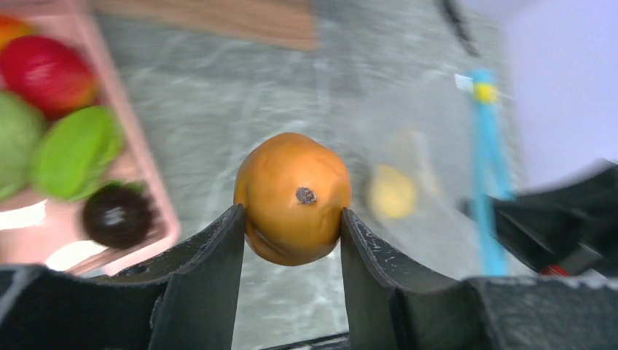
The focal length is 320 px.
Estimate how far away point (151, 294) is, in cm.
5.5
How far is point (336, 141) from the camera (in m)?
0.507
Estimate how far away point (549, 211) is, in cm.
26.5
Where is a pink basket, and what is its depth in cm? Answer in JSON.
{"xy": [50, 229], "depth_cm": 30.9}
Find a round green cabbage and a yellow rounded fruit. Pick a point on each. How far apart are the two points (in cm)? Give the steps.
Round green cabbage: pixel (22, 122), depth ≈ 25.4 cm
Yellow rounded fruit: pixel (393, 195), depth ≈ 49.4 cm
Offset in the image plane ≈ 37.5 cm
Depth offset = 49.4 - 25.4 = 24.0 cm
Total distance = √(offset in the image plane² + depth offset²) = √(37.5² + 24.0²) = 44.5 cm
